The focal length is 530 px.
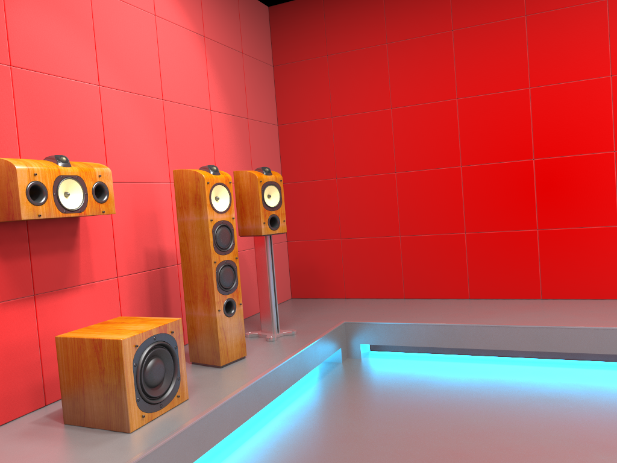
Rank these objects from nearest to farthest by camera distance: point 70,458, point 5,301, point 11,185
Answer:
1. point 70,458
2. point 11,185
3. point 5,301

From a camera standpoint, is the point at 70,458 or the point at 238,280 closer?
the point at 70,458

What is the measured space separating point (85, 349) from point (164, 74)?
6.02 ft

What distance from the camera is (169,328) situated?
224 cm

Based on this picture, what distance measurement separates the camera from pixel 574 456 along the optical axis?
2083 mm

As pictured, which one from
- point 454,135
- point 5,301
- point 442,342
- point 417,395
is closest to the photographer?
point 5,301

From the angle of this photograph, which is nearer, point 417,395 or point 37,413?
point 37,413

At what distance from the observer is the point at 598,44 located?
3560 millimetres

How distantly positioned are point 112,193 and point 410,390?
1.85 meters

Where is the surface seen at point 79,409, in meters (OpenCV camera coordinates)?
(-0.90, 0.70, 2.11)

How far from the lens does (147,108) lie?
3.09 m

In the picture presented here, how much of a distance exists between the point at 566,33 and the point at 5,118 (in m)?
3.44

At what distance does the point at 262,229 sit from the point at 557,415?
1817mm

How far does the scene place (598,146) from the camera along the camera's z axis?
3.61m

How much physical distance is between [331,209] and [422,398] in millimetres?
1987

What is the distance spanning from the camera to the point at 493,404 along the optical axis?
2641 mm

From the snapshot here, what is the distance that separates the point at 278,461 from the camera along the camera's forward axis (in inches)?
87.6

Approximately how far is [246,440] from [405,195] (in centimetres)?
236

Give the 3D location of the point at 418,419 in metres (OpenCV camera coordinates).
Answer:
(0.52, 0.89, 2.54)

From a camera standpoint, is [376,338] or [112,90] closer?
[112,90]

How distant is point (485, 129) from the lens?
3.89 metres

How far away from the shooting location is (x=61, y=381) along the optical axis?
2136mm

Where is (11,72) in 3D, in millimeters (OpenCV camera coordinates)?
(-1286, -689, 2310)
